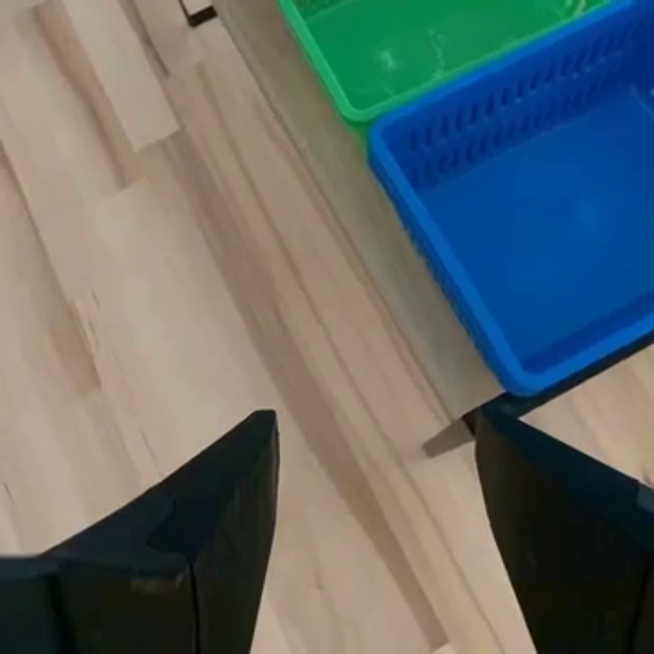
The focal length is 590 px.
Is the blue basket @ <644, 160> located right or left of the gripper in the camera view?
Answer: Right.
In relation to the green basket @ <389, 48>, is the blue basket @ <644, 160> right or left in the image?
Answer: Right.
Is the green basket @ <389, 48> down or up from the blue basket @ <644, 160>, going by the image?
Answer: Up.
